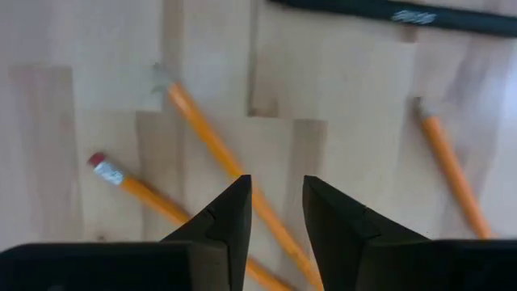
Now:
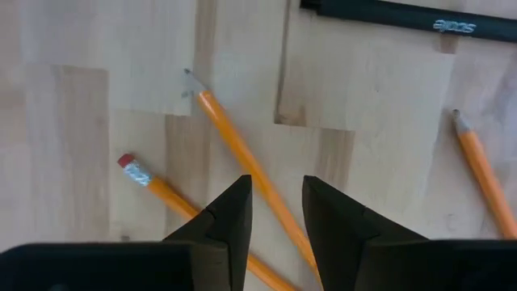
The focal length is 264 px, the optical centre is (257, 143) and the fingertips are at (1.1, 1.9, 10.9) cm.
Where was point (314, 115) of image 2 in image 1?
[286, 107]
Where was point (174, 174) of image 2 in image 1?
[148, 171]
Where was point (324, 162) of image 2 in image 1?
[297, 152]
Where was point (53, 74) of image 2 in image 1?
[13, 73]
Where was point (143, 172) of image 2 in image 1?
[116, 171]
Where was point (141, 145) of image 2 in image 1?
[112, 143]
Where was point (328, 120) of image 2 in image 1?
[300, 111]
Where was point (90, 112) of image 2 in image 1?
[55, 112]
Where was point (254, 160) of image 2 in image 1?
[229, 154]
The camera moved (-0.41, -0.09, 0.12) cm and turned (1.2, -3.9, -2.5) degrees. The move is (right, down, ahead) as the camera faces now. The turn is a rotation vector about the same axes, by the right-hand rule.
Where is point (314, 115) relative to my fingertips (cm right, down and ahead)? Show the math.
Same point in image 1: (286, 107)
Lens distortion: small
With the camera's turn undone = (286, 107) rotated by (-1.2, 3.9, 2.5) degrees = (306, 114)
Parallax in x = 306 - 314 = -8 px, too small to triangulate
Depth ≈ 13.8 cm
Right of the camera = (x - centre x) × depth / focal length = (314 - 257) × 13.8 / 264 = 3.0 cm
Down from the camera = (y - centre y) × depth / focal length = (115 - 143) × 13.8 / 264 = -1.5 cm
From the fingertips = (right, down, depth) - fingertips = (3.0, -1.5, 13.8) - (1.1, 1.9, 10.9) = (1.9, -3.4, 2.9) cm
Is that point where the fingertips would close? no
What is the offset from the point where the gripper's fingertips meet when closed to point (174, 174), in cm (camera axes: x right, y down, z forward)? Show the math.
Same point in image 1: (148, 171)
Lens distortion: small
With the camera's turn undone = (148, 171) rotated by (-1.2, 3.9, 2.5) degrees = (167, 172)
Parallax in x = 167 - 174 = -7 px, too small to triangulate
Depth ≈ 14.4 cm
Right of the camera = (x - centre x) × depth / focal length = (174 - 257) × 14.4 / 264 = -4.5 cm
Down from the camera = (y - centre y) × depth / focal length = (174 - 143) × 14.4 / 264 = 1.7 cm
From the fingertips = (right, down, depth) - fingertips = (-4.5, 1.7, 14.4) - (1.1, 1.9, 10.9) = (-5.6, -0.2, 3.5) cm
Is that point where the fingertips would close? no
